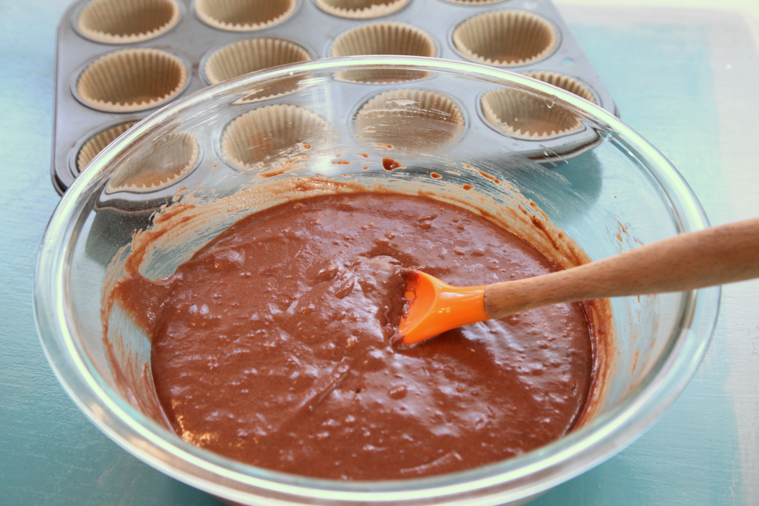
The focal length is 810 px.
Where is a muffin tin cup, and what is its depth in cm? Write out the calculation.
Pixel: (130, 80)
Edge pixels: (71, 87), (188, 73)
Apparent size = sqrt((188 - 71)^2 + (87 - 73)^2) = 118 px
Real size ≈ 7.0 cm
Depth = focal length * real size / apparent size = 810 * 7.0 / 118 = 48.1 cm
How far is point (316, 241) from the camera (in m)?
0.38
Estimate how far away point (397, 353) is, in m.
0.33
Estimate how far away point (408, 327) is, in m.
0.34
